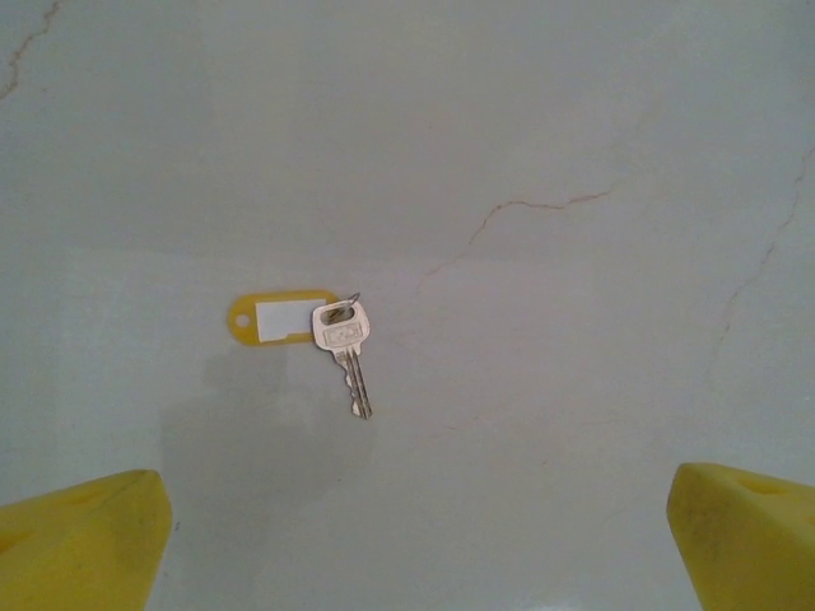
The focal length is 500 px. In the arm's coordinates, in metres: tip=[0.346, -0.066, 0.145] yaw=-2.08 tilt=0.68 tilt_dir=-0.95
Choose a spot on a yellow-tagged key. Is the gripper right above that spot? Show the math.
Yellow-tagged key: pixel (264, 318)
Spot straight below the gripper: (320, 433)
Gap right in the image ~ -0.025 m
Gap up in the image ~ 0.048 m
Image right, in the arm's axes = (cos(yaw), sin(yaw)) = (cos(-2.08), sin(-2.08)) = (-0.487, -0.873)
Image up, in the arm's axes = (-sin(yaw), cos(yaw)) = (0.873, -0.487)
Move = gap right * image right + gap up * image up = -0.025 * (-0.487, -0.873) + 0.048 * (0.873, -0.487) = (0.054, -0.002) m
Target = tip + move = (0.346, -0.066) + (0.054, -0.002) = (0.400, -0.068) m
Length of the move = sqrt(0.054**2 + (-0.002)**2) = 0.054 m
Lined up (within 0.02 m)? 0.054 >= 0.02, so no
